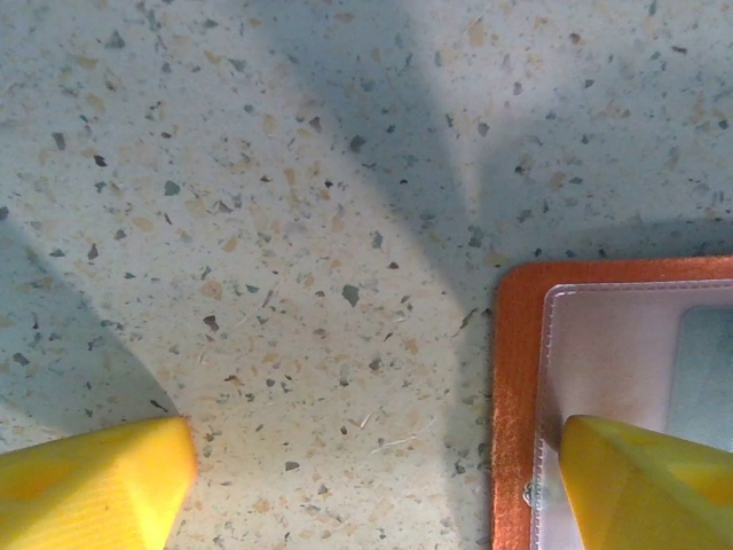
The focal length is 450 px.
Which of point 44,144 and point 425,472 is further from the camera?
point 425,472

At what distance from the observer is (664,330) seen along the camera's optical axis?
0.09 meters

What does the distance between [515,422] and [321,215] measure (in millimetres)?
61

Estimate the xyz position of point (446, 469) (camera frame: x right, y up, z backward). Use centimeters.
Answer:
(1.8, -4.4, -10.0)

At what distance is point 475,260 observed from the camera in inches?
3.54

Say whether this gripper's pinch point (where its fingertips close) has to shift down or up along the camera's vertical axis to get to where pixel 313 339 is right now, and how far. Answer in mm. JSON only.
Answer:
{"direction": "up", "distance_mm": 21}

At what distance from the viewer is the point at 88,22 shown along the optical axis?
7.4 centimetres

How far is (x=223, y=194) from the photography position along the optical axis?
82 millimetres

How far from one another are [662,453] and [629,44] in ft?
0.24

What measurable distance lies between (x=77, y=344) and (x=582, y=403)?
0.11m

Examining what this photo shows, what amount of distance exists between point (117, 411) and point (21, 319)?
0.083 ft

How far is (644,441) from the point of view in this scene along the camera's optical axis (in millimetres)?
76

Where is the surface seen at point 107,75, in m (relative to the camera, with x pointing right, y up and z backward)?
(-0.045, 0.034, -0.076)

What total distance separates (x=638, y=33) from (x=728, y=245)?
4.9 cm

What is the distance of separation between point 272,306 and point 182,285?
17 mm

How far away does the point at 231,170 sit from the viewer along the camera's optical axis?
0.08 m

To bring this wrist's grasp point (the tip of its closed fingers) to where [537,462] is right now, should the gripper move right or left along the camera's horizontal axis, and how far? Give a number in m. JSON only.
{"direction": "right", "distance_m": 0.038}

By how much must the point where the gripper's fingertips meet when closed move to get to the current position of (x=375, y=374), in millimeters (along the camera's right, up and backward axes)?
(1, 13, 0)

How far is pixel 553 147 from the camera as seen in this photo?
8.7cm

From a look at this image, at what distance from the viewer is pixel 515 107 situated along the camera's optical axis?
84 millimetres

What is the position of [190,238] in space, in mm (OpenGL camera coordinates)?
(-33, 7, -84)

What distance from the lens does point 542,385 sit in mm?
96

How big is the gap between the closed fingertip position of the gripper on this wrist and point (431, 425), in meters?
0.01
